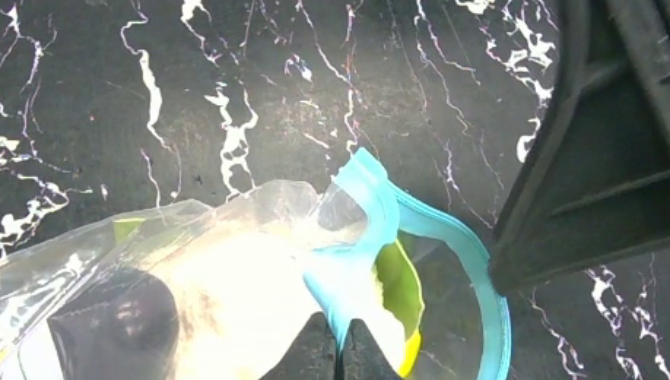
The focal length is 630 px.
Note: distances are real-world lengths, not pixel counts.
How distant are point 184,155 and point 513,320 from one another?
214 millimetres

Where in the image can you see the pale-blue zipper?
[459,247]

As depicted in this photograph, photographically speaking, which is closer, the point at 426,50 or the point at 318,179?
the point at 318,179

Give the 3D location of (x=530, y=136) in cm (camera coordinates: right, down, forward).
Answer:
(12.8, -3.4, 41.4)

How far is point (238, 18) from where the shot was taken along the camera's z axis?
15.89 inches

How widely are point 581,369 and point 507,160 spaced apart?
0.136 m

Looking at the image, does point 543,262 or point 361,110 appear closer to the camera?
point 543,262

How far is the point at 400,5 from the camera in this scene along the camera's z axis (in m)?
0.431

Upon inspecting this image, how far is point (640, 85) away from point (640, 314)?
0.231 meters

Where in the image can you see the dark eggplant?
(113,328)

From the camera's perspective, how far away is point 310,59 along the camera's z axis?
0.403m

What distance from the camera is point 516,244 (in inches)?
9.41

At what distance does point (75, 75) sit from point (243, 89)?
0.312ft

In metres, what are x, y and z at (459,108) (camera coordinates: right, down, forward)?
(0.080, -0.051, 0.410)

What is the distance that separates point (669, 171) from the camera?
0.676 ft

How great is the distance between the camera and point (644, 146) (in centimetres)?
20.9

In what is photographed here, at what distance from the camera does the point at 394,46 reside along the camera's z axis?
0.418 m

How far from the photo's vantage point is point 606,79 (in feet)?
0.679

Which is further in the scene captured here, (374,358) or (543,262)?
(543,262)
